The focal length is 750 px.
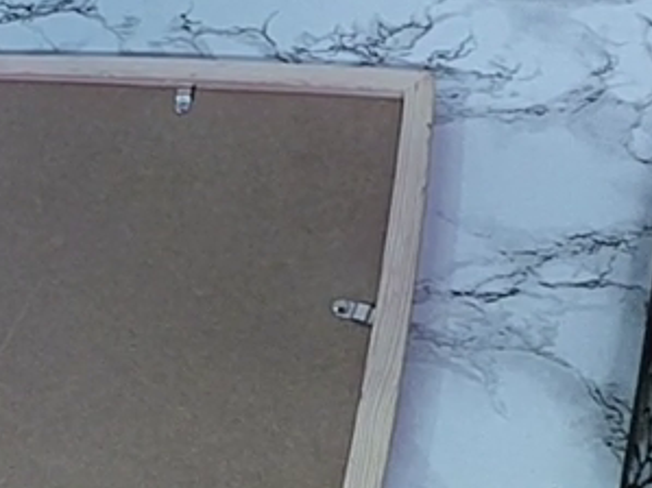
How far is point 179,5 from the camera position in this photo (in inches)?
17.04

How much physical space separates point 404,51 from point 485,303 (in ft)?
0.494

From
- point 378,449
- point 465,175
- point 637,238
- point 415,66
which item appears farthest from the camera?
point 415,66

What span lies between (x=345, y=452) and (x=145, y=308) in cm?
10.9

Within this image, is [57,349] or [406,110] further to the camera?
[406,110]

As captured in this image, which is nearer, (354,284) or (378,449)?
(378,449)

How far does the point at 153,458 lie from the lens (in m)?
0.292

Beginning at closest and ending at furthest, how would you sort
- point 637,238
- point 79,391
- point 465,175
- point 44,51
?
point 79,391 < point 637,238 < point 465,175 < point 44,51

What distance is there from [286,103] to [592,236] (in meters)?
0.162

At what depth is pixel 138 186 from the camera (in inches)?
14.00

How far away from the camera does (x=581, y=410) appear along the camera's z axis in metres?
0.299

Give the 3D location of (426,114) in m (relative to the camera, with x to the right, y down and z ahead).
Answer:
(0.049, -0.062, 0.360)

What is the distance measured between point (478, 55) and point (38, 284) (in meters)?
0.255

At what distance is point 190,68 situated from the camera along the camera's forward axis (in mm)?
387

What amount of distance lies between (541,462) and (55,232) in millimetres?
245

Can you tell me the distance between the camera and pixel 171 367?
311 mm

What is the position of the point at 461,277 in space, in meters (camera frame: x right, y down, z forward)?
(0.060, 0.015, 0.333)

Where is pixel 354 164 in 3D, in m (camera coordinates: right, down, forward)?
(0.013, -0.037, 0.351)

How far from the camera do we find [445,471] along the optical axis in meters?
0.293

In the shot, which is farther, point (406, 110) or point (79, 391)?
point (406, 110)

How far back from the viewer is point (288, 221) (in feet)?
1.114

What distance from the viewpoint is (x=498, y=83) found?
1.252ft

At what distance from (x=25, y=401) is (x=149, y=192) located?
116mm
